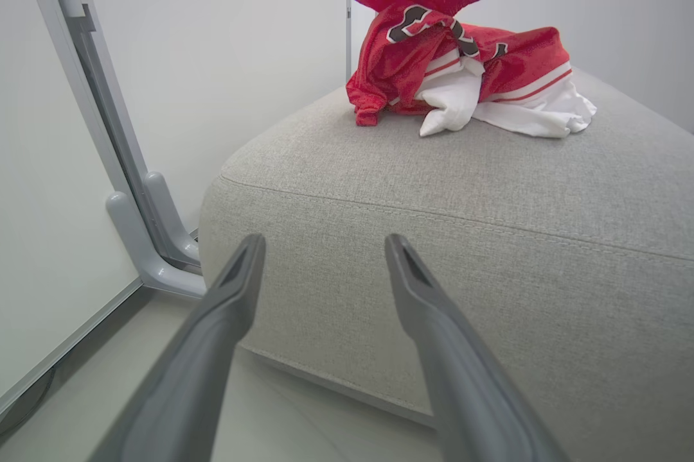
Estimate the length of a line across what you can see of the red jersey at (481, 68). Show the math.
Actual size: about 20.8 cm
Edge pixels: (358, 68), (571, 69)
Apparent size = sqrt((571 - 358)^2 + (69 - 68)^2) = 213 px
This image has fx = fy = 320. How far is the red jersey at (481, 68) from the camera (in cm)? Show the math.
Distance from the camera = focal length * actual size / apparent size = 320 * 20.8 / 213 = 31.2 cm
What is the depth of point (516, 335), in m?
0.235
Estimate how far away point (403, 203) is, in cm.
25.8
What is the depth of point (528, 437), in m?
0.047
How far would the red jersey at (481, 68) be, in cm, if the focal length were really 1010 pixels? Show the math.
Distance from the camera = focal length * actual size / apparent size = 1010 * 20.8 / 213 = 98.6 cm
